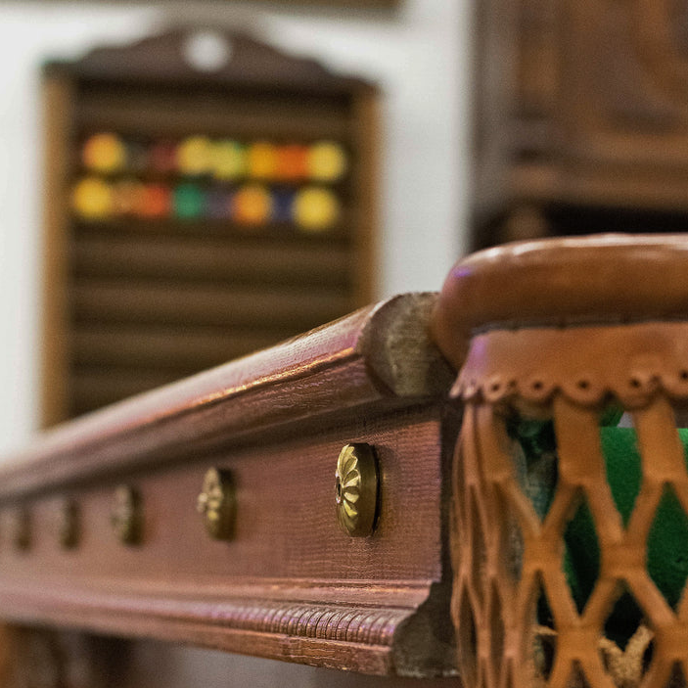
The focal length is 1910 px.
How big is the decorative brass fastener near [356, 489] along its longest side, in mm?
51 mm, roughly.
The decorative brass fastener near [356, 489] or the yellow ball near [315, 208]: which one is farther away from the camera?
That's the yellow ball.
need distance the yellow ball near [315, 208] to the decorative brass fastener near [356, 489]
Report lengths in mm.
Best guess: 1166 mm.
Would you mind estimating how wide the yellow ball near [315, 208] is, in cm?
I'd say 5.4 cm.
